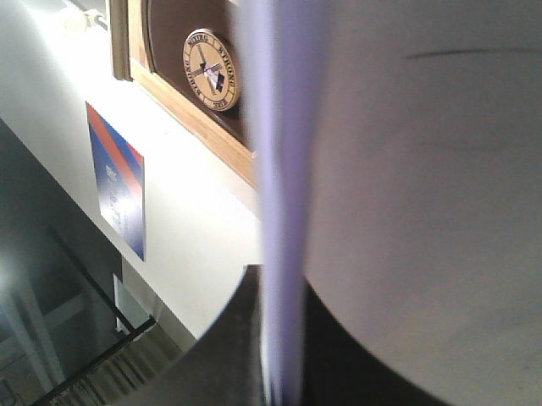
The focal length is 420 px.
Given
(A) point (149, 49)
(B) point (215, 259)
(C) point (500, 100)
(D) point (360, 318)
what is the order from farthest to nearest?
1. (B) point (215, 259)
2. (A) point (149, 49)
3. (D) point (360, 318)
4. (C) point (500, 100)

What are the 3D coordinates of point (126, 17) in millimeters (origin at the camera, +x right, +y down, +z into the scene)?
(-348, -416, 1040)

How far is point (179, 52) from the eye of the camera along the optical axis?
97.1cm

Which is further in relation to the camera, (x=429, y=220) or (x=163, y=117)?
(x=163, y=117)

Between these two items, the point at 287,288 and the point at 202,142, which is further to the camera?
the point at 202,142

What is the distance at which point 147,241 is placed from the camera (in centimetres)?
155.3

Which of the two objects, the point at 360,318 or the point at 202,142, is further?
the point at 202,142

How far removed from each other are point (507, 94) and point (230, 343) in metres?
0.30

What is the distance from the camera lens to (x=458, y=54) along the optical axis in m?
0.31

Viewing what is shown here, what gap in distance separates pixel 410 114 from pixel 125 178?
4.126ft

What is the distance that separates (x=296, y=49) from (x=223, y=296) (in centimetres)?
112.5

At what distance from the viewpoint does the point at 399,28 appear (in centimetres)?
32.6

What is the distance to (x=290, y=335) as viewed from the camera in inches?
3.46

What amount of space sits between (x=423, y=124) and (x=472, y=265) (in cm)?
13.5

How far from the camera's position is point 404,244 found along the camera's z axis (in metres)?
0.41

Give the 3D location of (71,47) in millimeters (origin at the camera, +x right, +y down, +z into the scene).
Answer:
(-617, -436, 1330)

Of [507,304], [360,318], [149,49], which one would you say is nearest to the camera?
[507,304]

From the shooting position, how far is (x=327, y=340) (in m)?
0.08

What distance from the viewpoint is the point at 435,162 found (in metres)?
0.36

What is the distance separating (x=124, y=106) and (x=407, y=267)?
3.442 feet

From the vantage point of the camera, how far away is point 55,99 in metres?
1.58

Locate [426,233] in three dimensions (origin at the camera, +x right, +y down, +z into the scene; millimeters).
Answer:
(146, 43, 393)

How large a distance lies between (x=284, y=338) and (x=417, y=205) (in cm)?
31.3
